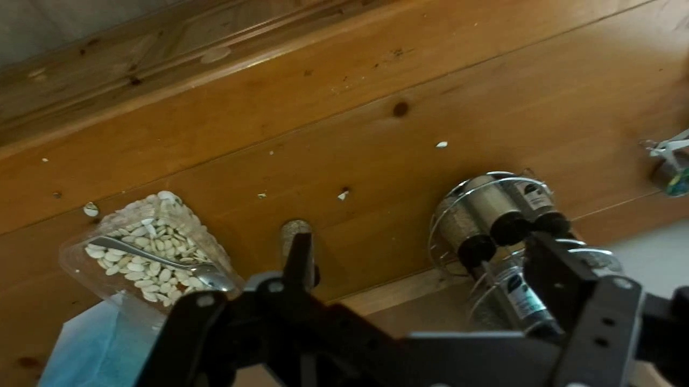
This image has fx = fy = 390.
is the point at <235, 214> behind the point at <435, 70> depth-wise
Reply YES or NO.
YES
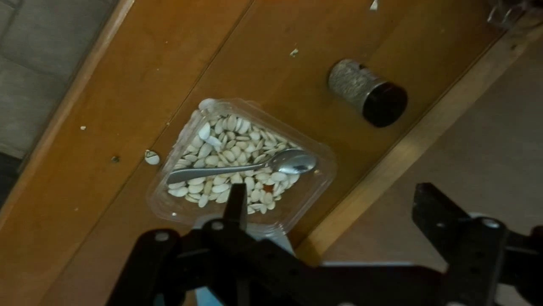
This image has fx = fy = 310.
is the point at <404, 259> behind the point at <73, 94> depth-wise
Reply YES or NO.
YES
